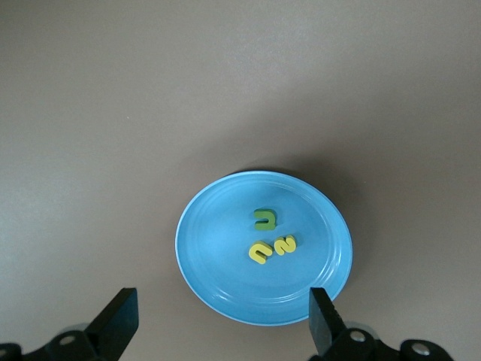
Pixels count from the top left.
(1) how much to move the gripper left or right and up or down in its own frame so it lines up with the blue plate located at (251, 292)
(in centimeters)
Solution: The gripper should go 2.1 cm to the right and 9.1 cm down.
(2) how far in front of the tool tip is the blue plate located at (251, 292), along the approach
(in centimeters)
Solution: Around 19.1 cm to go.
